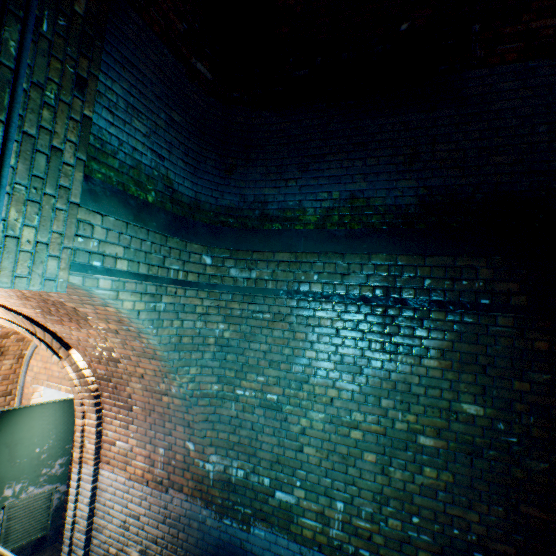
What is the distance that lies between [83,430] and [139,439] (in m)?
0.91

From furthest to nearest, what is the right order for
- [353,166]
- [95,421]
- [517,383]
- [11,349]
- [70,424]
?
1. [11,349]
2. [70,424]
3. [95,421]
4. [353,166]
5. [517,383]

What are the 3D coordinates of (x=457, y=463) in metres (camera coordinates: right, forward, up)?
(1.67, 2.93, -1.72)

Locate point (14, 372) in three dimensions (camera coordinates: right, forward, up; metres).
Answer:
(-4.49, 5.52, -1.61)

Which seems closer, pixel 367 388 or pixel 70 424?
pixel 367 388

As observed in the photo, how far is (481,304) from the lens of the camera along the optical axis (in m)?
2.99

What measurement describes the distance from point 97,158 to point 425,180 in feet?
10.3

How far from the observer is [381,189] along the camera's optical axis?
350 cm

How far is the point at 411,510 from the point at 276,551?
61.9 inches

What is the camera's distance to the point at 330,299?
3557 mm

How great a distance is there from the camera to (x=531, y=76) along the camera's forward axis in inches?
120

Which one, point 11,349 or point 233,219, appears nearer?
point 233,219

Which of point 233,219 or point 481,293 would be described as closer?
point 481,293

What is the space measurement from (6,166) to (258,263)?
104 inches

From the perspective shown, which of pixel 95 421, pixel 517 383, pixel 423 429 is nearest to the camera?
pixel 517 383

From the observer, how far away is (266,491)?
142 inches

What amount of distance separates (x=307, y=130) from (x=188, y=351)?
3035mm

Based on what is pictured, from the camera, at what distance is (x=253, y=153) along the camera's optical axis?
414 centimetres

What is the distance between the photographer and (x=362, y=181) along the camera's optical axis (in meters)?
3.59

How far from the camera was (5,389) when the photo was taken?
542cm

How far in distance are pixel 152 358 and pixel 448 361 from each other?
3.20 m

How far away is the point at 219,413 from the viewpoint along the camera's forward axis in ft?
12.8

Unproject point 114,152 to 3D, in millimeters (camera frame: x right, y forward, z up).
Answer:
(-1463, 2904, 1125)
